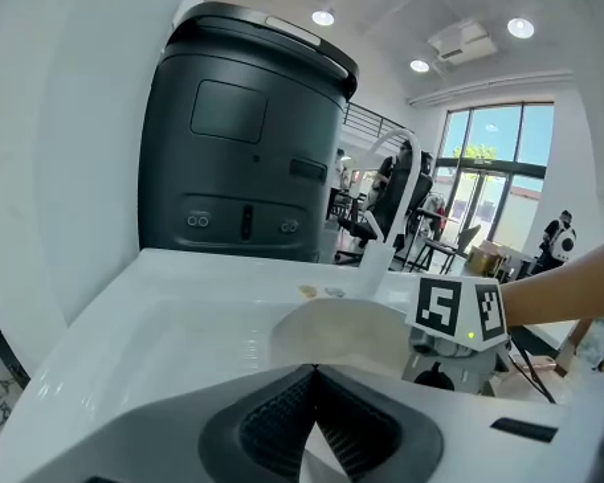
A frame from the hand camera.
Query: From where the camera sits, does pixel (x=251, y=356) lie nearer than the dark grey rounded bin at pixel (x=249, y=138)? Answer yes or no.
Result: yes
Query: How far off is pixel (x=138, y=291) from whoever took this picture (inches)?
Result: Close to 9.5 in.
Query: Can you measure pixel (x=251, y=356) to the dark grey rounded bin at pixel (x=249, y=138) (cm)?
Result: Around 43.2 cm, point to point.
